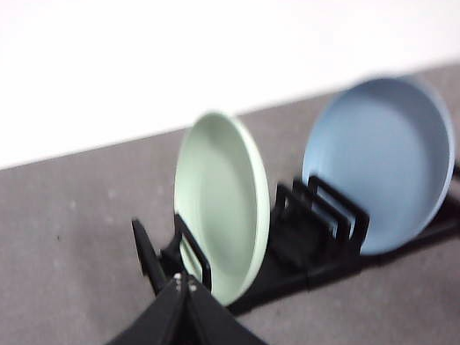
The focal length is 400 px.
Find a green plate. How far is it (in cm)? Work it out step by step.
Location: (222, 201)
Endpoints: (211, 112), (233, 301)
Apparent span = √((233 - 211)² + (301 - 112)²) = 190 px
Actual span ≈ 19.2 cm
Depth = focal length × actual span / apparent span = 400 × 19.2 / 190 = 40.4 cm
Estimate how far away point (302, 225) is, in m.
0.497
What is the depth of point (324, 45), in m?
0.860
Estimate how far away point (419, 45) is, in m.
0.941
